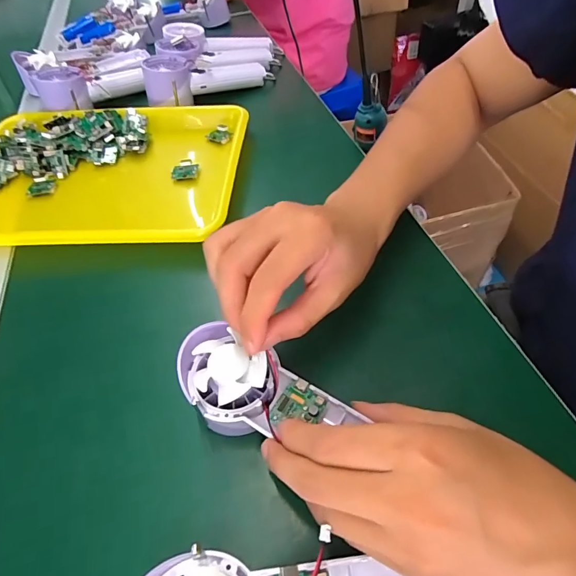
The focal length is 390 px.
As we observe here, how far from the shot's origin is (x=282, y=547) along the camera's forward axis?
0.218m

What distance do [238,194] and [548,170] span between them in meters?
1.049

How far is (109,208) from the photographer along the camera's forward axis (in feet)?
1.499

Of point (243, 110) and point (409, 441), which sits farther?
point (243, 110)

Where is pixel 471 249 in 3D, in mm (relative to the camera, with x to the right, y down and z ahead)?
(433, -92, 905)

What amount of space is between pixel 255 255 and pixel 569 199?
22.4cm

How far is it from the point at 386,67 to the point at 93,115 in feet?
4.756

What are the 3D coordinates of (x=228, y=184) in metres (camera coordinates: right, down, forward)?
(-0.060, -0.106, 0.399)

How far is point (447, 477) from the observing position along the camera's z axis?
6.71 inches

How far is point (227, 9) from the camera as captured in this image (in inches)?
29.99

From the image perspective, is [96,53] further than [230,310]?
Yes

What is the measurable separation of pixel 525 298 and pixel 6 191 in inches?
23.45

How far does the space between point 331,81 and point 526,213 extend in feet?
2.288

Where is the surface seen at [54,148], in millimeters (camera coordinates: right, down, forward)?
(-278, -167, 470)

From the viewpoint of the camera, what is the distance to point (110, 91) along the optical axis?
57.1cm

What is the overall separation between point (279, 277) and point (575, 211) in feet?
0.715

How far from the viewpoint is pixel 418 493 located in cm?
17.0

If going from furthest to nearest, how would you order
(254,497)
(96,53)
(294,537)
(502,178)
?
1. (502,178)
2. (96,53)
3. (254,497)
4. (294,537)

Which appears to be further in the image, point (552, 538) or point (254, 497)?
point (254, 497)

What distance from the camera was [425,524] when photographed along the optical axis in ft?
0.547

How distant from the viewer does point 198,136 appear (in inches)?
20.67

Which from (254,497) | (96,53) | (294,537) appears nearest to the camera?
(294,537)

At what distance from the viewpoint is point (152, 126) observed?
52.1cm
